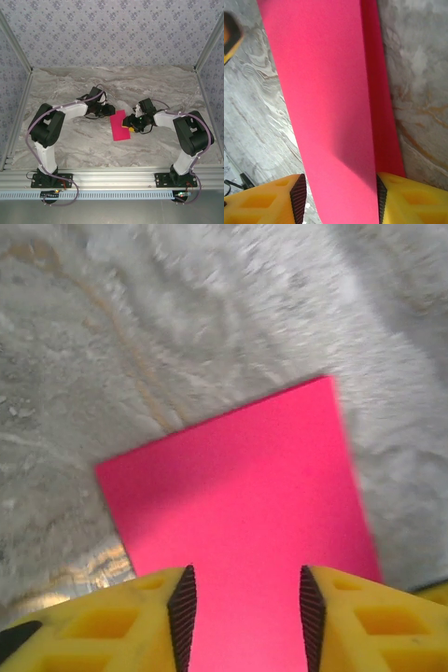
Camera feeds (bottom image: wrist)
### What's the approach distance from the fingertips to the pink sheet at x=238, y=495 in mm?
41 mm

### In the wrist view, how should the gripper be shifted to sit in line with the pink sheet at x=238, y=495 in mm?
3 mm to the left and 1 mm up

